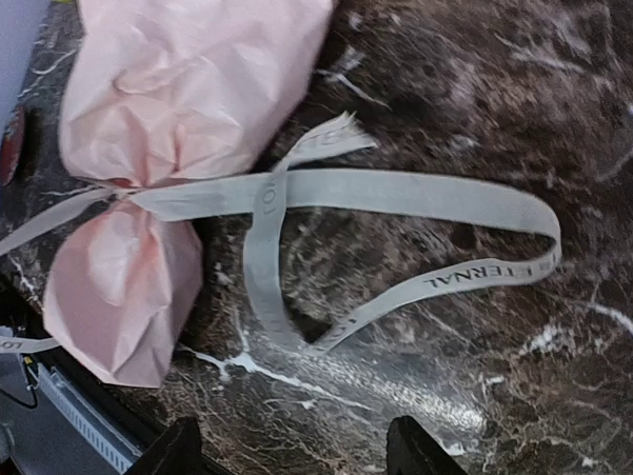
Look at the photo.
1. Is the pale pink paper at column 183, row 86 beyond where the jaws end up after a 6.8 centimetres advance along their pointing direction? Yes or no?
Yes
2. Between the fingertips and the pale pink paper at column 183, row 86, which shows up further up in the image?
The pale pink paper at column 183, row 86
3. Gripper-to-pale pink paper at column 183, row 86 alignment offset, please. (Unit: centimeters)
left 6.8; up 9.4
